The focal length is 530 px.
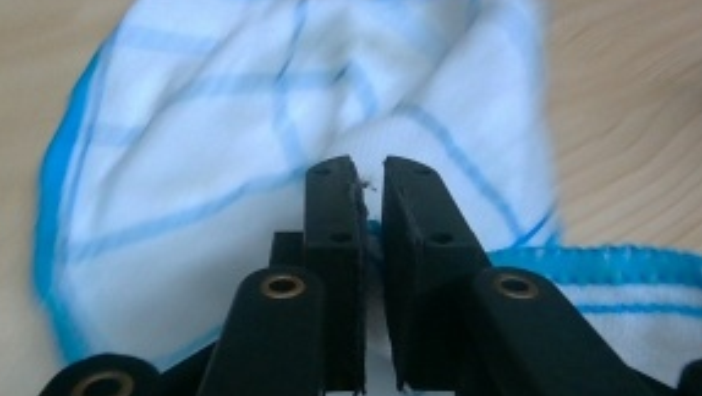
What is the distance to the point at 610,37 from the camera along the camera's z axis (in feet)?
0.863

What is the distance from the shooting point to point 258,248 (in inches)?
6.63

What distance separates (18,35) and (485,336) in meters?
0.220

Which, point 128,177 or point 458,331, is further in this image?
point 128,177

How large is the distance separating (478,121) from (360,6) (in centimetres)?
8.2

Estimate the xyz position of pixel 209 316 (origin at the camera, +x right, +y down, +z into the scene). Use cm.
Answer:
(-4.2, 3.5, 15.4)

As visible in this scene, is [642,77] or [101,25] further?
[642,77]

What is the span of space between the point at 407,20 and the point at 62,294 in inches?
7.08

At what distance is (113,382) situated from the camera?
5.9 cm

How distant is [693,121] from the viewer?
238 millimetres

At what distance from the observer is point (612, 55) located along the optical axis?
25.6 cm

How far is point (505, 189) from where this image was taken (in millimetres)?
195

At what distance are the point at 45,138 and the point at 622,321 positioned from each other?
0.668 ft

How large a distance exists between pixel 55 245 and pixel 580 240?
0.175 m

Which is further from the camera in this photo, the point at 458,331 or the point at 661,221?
the point at 661,221

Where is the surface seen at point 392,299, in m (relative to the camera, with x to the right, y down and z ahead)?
(0.007, 0.018, 0.093)

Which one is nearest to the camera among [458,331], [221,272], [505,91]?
[458,331]

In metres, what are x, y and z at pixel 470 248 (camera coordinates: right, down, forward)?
(0.017, 0.007, 0.079)

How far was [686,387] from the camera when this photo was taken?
6.0 cm

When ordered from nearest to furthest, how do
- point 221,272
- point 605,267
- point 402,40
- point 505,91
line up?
1. point 221,272
2. point 605,267
3. point 505,91
4. point 402,40

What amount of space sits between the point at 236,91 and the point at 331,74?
0.131 ft

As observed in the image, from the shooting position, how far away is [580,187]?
20.5 cm

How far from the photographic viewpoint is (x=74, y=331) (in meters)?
0.145
